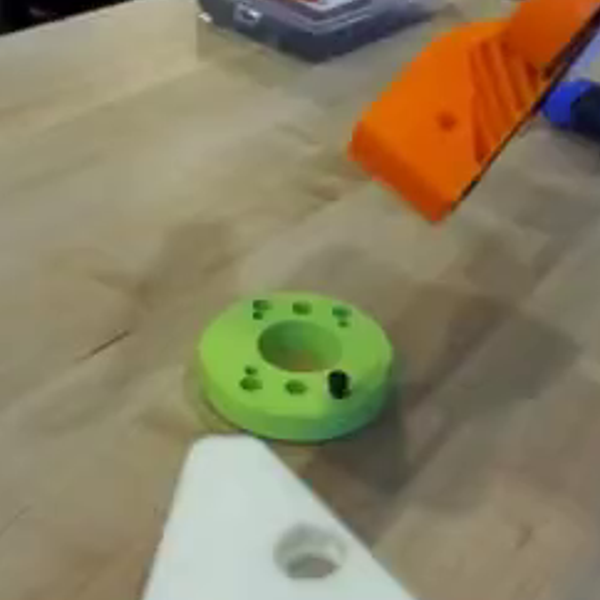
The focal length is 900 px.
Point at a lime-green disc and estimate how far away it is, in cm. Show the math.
Position in the image: (296, 350)
Opposite edges: (199, 366), (390, 366)
Apparent span = 390 − 199 = 191 px
True span ≈ 8.4 cm
Distance = focal length × true span / apparent span = 900 × 8.4 / 191 = 39.6 cm
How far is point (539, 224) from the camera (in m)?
0.576
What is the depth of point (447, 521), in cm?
36.8
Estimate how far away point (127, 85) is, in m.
0.638
